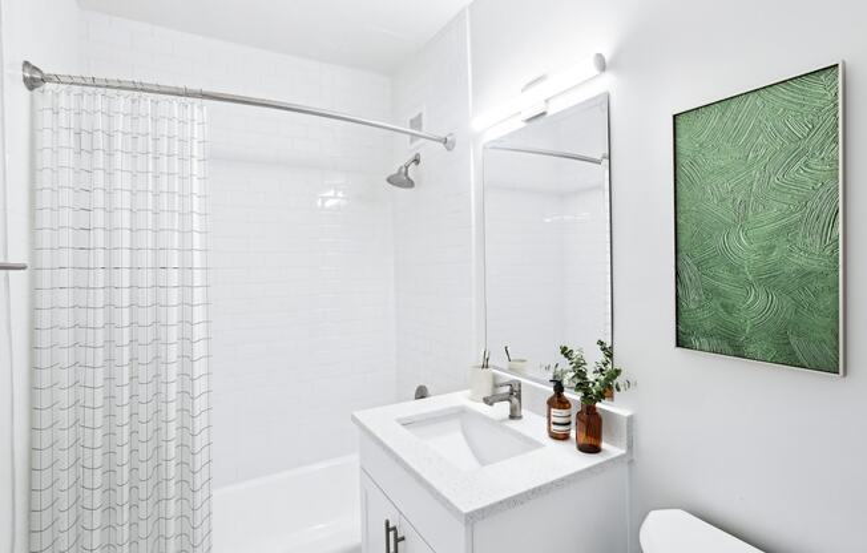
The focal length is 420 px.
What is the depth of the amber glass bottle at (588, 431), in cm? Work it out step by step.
Edge pixels: (588, 403), (588, 453)
Real size ≈ 14.5 cm
Size in the image = 453 − 403 = 50 px
Depth = focal length × real size ÷ size in the image = 420 × 14.5 ÷ 50 = 121.8 cm
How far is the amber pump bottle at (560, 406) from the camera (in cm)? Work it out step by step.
Edge pixels: (558, 379), (558, 440)
Real size ≈ 18.8 cm
Size in the image = 440 − 379 = 61 px
Depth = focal length × real size ÷ size in the image = 420 × 18.8 ÷ 61 = 129.4 cm
